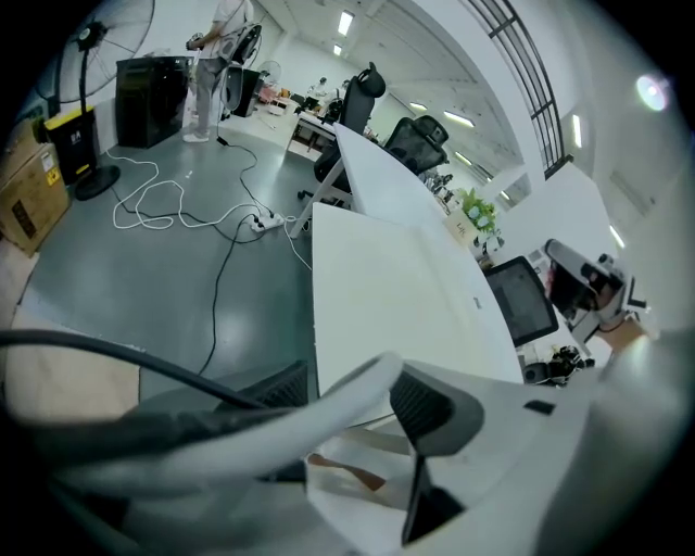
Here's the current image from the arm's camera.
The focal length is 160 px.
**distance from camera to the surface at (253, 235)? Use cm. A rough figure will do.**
~92 cm

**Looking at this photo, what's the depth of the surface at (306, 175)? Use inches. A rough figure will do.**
~64 in

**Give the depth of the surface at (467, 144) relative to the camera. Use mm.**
~3196 mm

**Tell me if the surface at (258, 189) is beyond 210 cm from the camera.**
no

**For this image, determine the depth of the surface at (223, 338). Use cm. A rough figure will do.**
~60 cm

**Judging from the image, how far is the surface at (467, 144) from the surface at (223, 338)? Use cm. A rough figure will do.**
~618 cm

